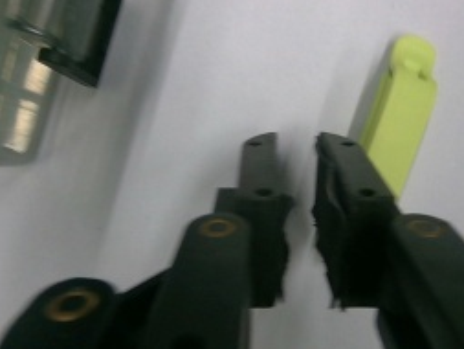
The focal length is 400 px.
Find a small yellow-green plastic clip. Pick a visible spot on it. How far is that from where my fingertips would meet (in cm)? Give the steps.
Where the fingertips would meet: pixel (305, 190), depth ≈ 11.2 cm
Small yellow-green plastic clip: pixel (391, 135), depth ≈ 10.9 cm
Forward = object depth - fingertip depth = 10.9 - 11.2 = -0.3 cm
Right of the fingertips ≈ 2.4 cm
Down from the fingertips ≈ -1.5 cm
Straight-line distance = √(forward² + right² + down²) = √((-0.3)² + 2.4² + (-1.5)²) = 2.8 cm
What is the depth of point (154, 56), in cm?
10.9
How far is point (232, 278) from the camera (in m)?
0.06
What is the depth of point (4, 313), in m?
0.11
